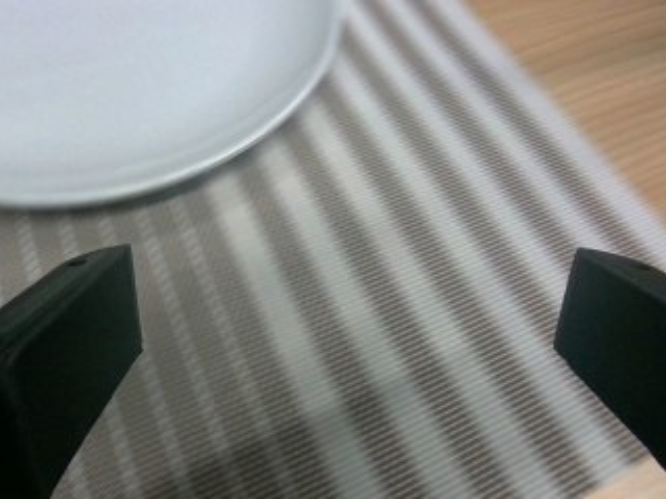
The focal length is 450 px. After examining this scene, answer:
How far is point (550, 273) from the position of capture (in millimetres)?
162

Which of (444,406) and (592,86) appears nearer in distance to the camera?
(444,406)

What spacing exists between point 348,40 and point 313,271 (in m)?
0.117

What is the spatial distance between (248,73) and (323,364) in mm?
122

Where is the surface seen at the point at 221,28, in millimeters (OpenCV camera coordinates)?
(-50, -99, 198)

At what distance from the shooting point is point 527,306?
15.5 centimetres

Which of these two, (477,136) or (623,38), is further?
(623,38)

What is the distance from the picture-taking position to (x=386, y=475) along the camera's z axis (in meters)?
0.127

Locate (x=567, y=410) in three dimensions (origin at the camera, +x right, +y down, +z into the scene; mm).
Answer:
(71, 49, 140)

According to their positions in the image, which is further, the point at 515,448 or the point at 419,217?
the point at 419,217

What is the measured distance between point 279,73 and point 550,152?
11.3 centimetres

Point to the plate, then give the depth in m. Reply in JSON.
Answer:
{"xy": [73, 92], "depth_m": 0.175}

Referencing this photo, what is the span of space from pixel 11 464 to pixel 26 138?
144 mm

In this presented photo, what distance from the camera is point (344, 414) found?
13.3 cm

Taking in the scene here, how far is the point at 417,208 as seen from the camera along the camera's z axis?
0.554ft

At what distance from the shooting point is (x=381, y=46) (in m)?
0.207

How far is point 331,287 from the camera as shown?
0.151 metres

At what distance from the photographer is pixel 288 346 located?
0.141 meters
